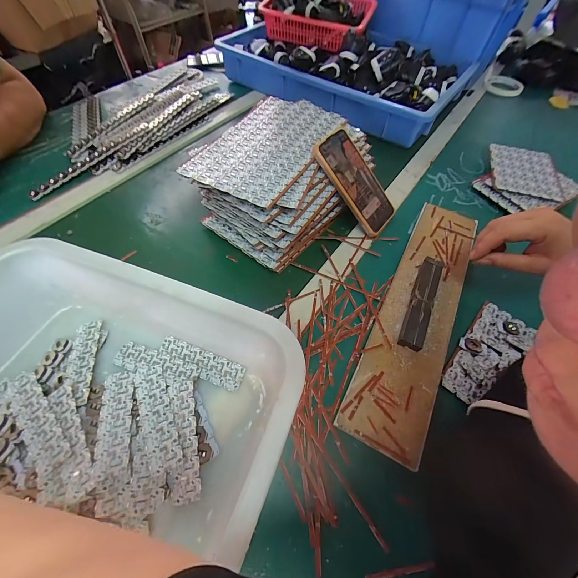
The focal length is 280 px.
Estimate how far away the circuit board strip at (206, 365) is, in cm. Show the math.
Endpoints: (160, 346), (242, 381)
Real size ≈ 10.3 cm
Size in pixels = sqrt((242 - 160)^2 + (381 - 346)^2) = 89 px
Distance from the camera = focal length * real size / size in pixels = 280 * 10.3 / 89 = 32.4 cm
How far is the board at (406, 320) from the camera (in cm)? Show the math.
Endpoints: (454, 212), (375, 449)
Real size ≈ 33.4 cm
Size in pixels = sqrt((454 - 375)^2 + (449 - 212)^2) = 250 px
Distance from the camera = focal length * real size / size in pixels = 280 * 33.4 / 250 = 37.4 cm
